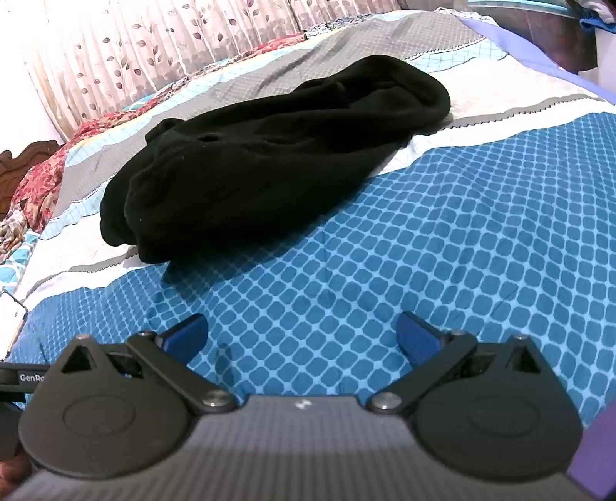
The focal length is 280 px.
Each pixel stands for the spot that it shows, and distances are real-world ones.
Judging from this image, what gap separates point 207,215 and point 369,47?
0.588 m

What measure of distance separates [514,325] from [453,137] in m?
0.200

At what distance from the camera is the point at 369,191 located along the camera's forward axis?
224 mm

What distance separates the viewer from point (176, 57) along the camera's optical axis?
1.066 metres

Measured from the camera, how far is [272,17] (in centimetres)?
100.7

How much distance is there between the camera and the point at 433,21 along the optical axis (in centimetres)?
50.3

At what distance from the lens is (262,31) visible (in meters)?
1.054

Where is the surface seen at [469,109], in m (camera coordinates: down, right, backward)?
(-0.168, 0.201, -0.282)

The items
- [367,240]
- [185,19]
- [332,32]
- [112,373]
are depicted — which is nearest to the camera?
[112,373]

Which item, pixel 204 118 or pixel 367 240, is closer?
pixel 367 240

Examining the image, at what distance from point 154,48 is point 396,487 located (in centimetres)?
157.8

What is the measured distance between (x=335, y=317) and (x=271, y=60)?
2.456 ft

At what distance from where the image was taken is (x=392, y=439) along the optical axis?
1.69 inches

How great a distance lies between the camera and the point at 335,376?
0.132m

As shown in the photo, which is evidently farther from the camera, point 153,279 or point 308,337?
point 153,279

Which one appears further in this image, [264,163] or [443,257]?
[264,163]

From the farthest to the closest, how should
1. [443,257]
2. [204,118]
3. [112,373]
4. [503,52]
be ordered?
[503,52] > [204,118] > [443,257] > [112,373]

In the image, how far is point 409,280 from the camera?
15.3cm

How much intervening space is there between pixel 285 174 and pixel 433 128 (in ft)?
0.568

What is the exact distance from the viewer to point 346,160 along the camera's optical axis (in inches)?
8.95

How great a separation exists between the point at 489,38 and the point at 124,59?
5.000 feet

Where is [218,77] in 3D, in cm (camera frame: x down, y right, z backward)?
(-49.5, -25.0, -71.0)

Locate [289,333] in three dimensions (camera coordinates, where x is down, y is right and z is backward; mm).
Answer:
(48, -9, -158)
